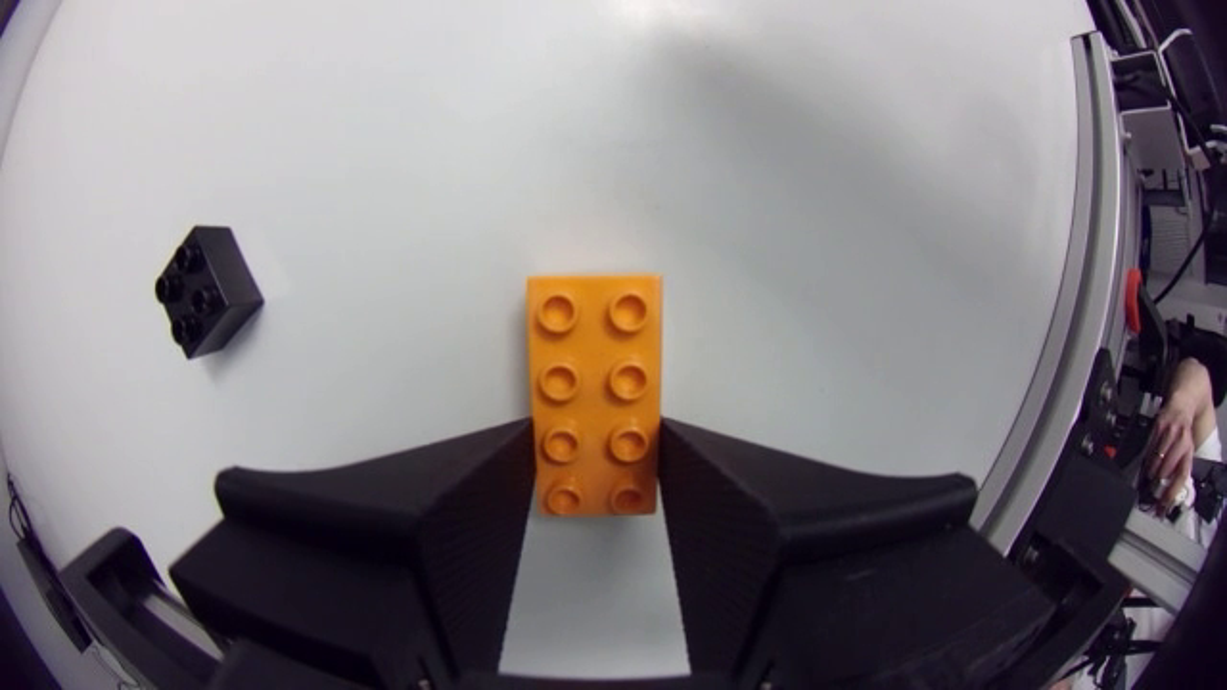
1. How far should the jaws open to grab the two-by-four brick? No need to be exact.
Roughly 32 mm.
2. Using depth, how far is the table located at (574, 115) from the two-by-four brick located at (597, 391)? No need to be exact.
Best guess: 74 mm.
